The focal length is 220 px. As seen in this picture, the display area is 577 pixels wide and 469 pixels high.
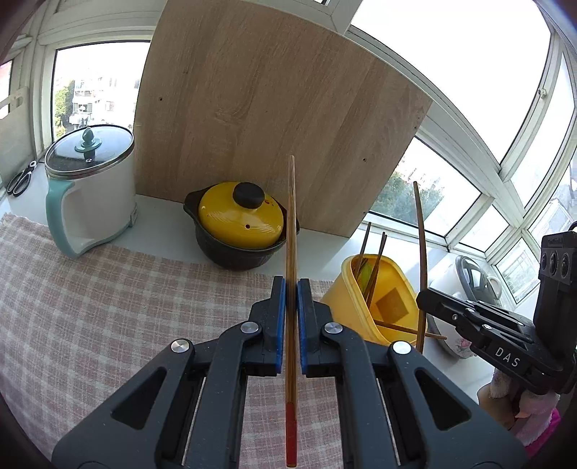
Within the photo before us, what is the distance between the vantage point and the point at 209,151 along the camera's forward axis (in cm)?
37.1

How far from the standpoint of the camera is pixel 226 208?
324mm

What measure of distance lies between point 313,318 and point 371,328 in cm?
16.8

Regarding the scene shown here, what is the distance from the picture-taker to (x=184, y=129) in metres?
0.33

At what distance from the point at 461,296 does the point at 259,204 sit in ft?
1.52

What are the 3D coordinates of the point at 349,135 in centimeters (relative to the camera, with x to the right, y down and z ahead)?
(11.6, -17.9, 39.3)

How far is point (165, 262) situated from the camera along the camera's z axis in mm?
318

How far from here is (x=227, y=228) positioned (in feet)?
1.02

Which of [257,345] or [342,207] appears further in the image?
[342,207]

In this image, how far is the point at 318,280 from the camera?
1.383 feet

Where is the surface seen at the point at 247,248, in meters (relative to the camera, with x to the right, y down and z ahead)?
(-0.062, 0.029, 0.322)

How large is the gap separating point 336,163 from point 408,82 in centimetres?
23.6

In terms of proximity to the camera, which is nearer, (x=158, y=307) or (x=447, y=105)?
(x=158, y=307)

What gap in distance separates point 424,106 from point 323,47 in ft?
0.82

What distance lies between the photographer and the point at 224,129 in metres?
0.35

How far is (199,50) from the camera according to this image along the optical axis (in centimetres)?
24.8

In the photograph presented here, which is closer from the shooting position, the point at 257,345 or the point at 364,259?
the point at 257,345
